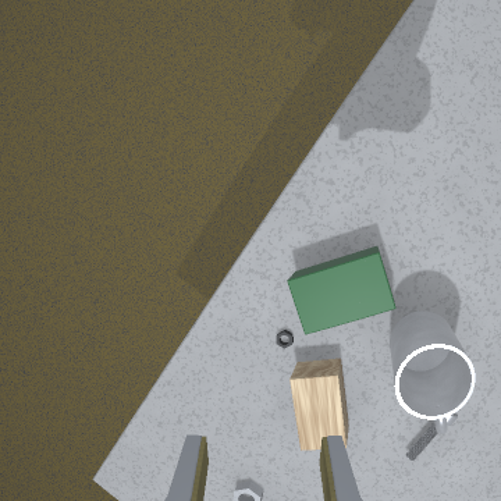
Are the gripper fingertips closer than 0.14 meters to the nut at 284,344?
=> no
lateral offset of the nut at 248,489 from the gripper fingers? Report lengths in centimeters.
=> It comes to 2 centimeters to the left.
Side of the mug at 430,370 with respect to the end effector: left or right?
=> Right, that's it.
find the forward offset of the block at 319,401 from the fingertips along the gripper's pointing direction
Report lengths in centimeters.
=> Looks like 23 centimeters.
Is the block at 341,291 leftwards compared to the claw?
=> no
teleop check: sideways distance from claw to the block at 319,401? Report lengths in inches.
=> It comes to 2 inches to the right.
